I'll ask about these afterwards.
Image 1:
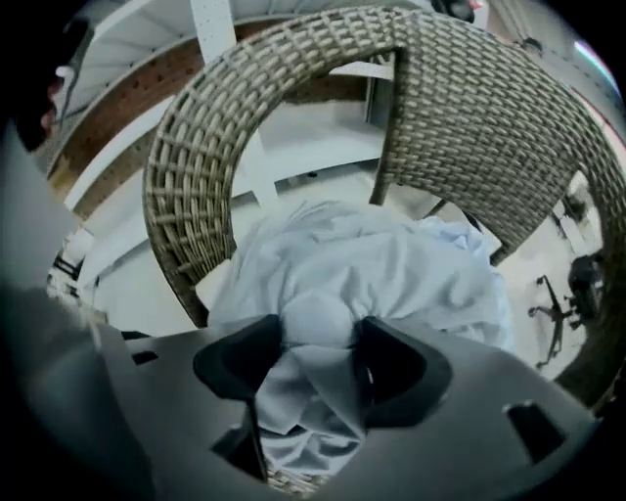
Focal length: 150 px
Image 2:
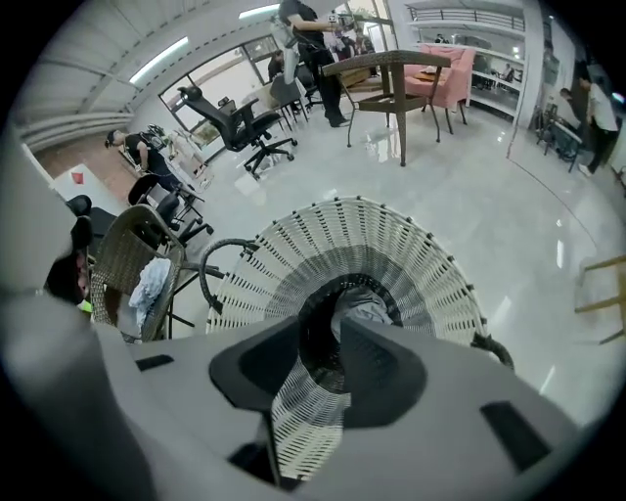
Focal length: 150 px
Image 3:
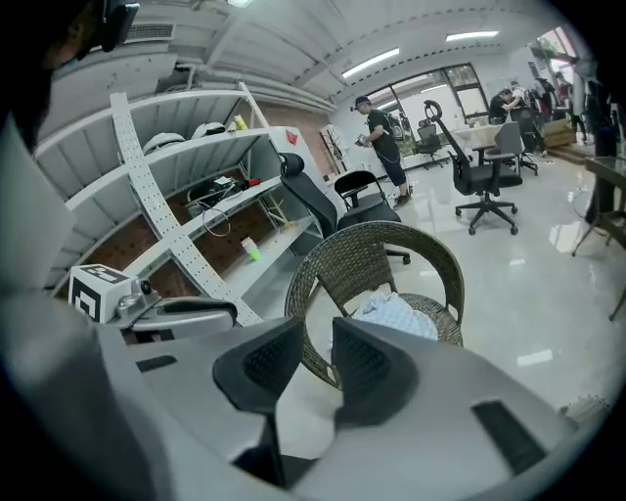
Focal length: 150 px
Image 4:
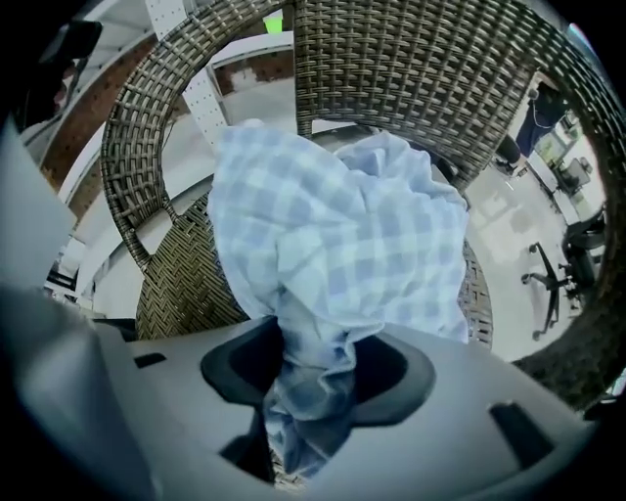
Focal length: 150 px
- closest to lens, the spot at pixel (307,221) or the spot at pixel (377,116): the spot at pixel (307,221)
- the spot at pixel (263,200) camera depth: 83 millimeters
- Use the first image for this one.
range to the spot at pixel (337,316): 82 millimeters
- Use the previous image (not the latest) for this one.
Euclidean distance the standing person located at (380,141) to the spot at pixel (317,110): 2757 millimeters
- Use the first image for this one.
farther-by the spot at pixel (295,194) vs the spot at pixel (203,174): 681 millimeters
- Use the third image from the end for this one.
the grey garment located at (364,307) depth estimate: 444 millimeters
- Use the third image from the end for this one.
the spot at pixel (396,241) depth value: 242 millimeters
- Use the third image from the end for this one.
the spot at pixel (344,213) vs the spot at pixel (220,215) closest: the spot at pixel (344,213)
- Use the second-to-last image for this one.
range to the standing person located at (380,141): 1620 millimeters
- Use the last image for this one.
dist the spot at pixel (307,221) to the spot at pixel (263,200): 29 millimeters
